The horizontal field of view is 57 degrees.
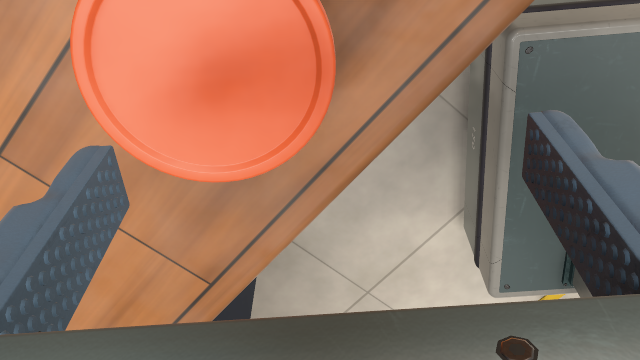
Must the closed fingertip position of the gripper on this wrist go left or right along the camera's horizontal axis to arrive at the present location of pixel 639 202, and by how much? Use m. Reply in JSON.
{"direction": "right", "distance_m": 0.062}

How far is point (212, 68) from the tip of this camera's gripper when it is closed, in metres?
0.072

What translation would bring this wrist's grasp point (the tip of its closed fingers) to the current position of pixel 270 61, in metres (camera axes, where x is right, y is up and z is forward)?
(-0.018, 0.037, 0.048)

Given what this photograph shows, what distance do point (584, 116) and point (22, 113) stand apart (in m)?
0.796

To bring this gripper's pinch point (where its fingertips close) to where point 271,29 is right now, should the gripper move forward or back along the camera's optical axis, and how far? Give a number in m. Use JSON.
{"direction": "forward", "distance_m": 0.042}

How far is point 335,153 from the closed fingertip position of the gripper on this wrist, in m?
0.156

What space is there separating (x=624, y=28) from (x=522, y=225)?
339mm

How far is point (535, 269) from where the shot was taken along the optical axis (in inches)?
40.42

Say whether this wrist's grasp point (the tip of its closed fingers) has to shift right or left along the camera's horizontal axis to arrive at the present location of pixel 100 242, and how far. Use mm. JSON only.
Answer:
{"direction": "left", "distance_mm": 55}

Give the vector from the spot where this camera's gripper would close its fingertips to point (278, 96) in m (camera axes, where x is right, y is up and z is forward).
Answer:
(-0.015, 0.025, 0.055)

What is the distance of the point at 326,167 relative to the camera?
323mm

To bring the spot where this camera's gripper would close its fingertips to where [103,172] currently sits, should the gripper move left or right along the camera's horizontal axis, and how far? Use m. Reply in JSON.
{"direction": "left", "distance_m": 0.055}

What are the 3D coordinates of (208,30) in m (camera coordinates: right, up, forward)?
(-0.039, 0.052, 0.206)

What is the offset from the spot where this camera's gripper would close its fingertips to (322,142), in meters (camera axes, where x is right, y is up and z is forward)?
(0.001, 0.015, 0.152)

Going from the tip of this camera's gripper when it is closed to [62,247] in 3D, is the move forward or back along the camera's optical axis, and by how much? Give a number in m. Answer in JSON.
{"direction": "back", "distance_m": 0.036}

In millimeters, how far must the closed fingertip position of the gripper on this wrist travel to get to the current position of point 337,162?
158

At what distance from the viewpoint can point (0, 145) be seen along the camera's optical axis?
31.7cm

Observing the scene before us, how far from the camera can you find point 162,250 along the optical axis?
352 millimetres

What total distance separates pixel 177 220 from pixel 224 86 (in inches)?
5.70

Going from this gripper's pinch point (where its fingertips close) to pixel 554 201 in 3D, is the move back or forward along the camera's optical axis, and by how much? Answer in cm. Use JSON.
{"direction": "back", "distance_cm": 2.5}
